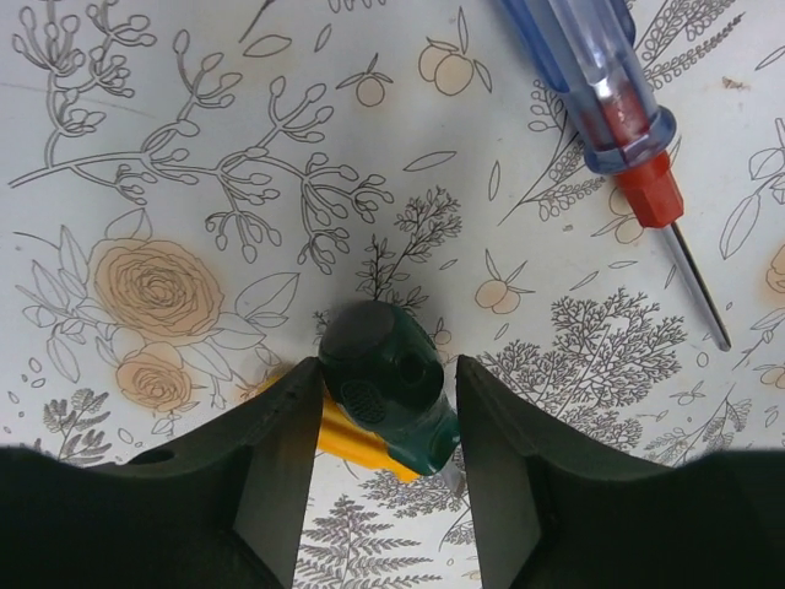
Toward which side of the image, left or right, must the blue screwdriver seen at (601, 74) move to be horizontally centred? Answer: Left
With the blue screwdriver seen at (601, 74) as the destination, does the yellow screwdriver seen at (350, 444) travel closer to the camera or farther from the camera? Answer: Closer
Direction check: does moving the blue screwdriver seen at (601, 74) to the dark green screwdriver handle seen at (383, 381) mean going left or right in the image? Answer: Left
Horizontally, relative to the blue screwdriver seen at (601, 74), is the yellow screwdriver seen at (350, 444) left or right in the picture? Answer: Left
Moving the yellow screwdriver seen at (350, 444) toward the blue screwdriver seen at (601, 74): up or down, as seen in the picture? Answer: Up
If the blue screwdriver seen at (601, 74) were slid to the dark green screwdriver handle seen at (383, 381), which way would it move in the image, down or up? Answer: Down
